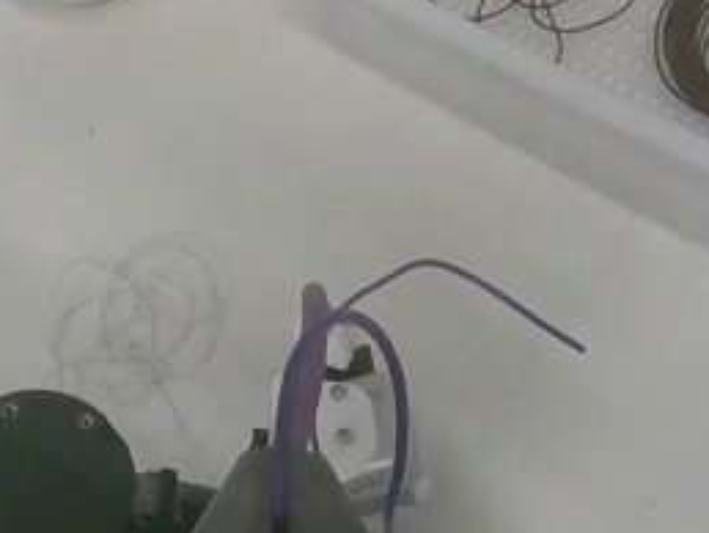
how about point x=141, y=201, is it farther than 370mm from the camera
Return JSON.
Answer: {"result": true}
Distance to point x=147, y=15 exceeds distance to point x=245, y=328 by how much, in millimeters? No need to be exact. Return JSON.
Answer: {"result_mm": 99}
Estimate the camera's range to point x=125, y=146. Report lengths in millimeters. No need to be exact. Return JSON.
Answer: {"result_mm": 636}
